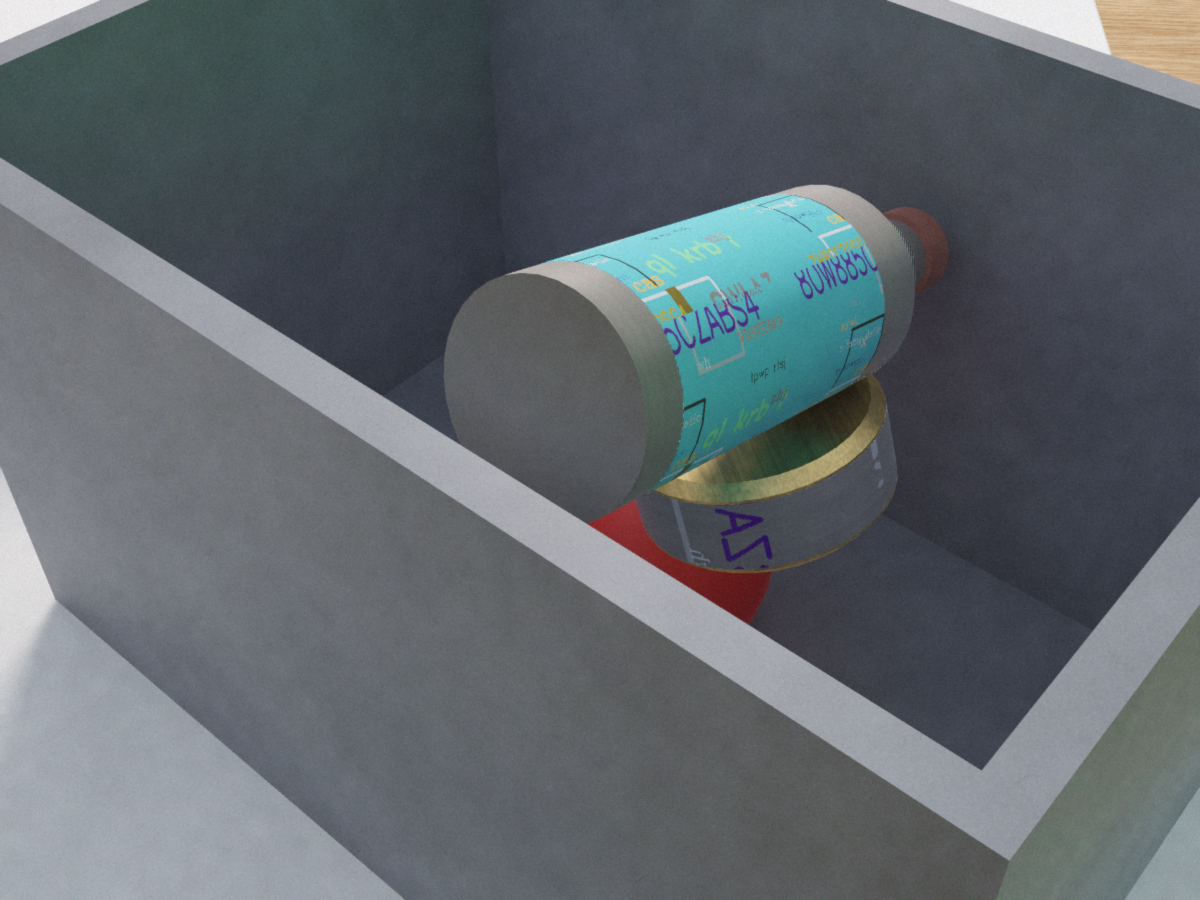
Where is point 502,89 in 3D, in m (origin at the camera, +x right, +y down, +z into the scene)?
(-0.041, -0.153, 0.618)

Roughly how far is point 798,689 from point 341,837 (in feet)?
0.881

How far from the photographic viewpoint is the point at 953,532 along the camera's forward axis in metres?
0.578

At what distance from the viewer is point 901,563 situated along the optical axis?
1.907ft

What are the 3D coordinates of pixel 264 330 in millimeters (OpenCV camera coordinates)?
(-80, -28, 348)

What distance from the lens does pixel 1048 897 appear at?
1.016 ft

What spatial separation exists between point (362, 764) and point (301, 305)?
0.223 metres

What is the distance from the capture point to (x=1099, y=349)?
1.585 feet

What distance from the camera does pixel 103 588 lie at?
522 millimetres

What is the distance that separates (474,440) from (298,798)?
0.632ft

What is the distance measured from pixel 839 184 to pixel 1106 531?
6.19 inches

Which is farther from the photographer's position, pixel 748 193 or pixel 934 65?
pixel 748 193

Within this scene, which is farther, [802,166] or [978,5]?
[978,5]

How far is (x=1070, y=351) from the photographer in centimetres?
49.2

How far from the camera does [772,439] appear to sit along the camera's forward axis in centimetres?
44.6

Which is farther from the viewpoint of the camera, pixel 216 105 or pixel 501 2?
pixel 501 2

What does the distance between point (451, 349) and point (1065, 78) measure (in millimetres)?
210

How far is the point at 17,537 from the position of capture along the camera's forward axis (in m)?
0.602

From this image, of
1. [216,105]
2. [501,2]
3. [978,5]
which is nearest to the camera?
[216,105]

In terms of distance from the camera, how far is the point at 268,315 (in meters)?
0.580

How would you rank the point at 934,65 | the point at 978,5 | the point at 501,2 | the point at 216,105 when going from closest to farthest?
the point at 934,65, the point at 216,105, the point at 501,2, the point at 978,5

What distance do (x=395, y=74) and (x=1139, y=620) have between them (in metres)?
0.390

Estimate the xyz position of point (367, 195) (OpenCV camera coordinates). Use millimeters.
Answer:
(-94, -103, 592)
